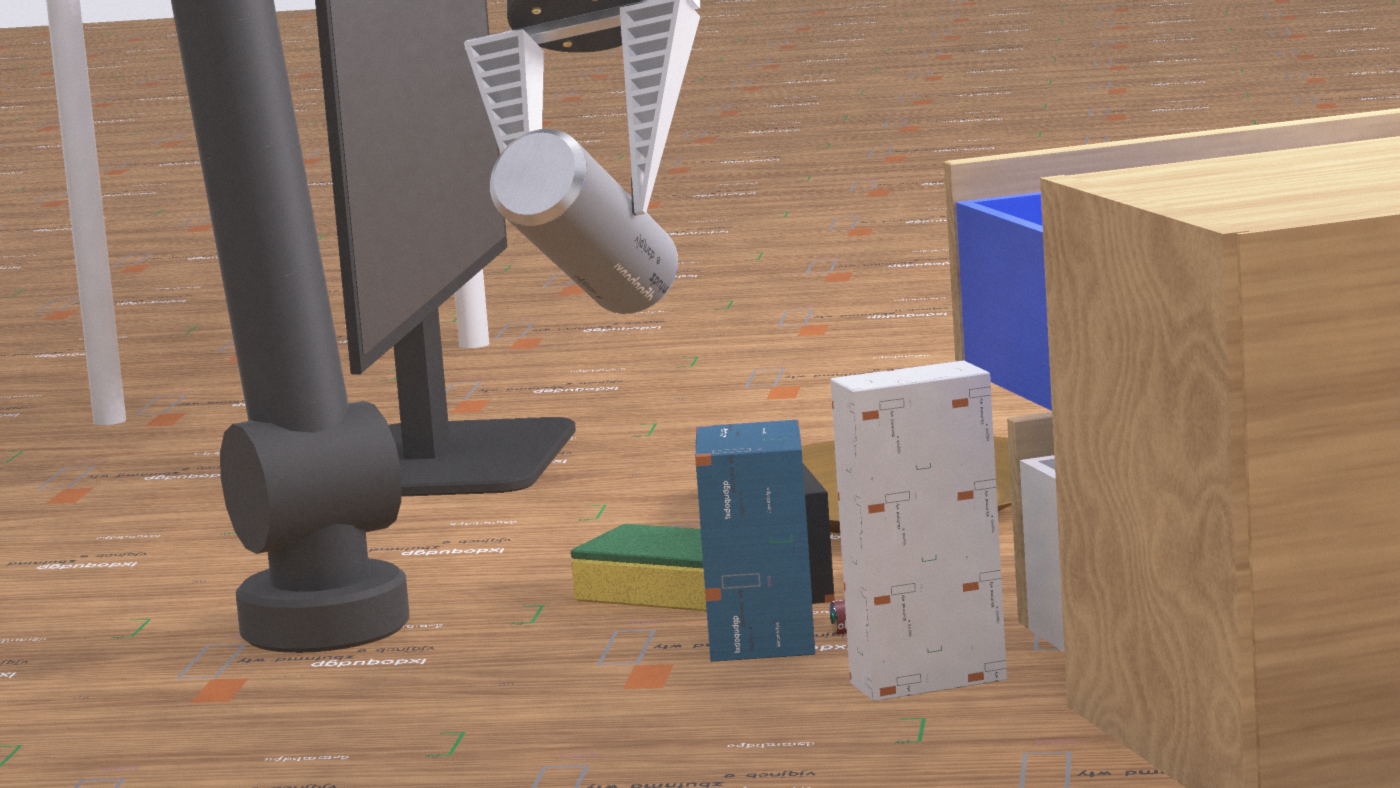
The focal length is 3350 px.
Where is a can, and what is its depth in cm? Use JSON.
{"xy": [583, 221], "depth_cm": 169.7}
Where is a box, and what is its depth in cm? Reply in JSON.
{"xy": [754, 540], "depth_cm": 203.1}
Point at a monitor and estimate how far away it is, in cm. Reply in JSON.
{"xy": [419, 226], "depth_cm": 254.8}
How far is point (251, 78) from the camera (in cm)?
213.2
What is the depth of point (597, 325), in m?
3.17
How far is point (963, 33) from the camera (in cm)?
544.8
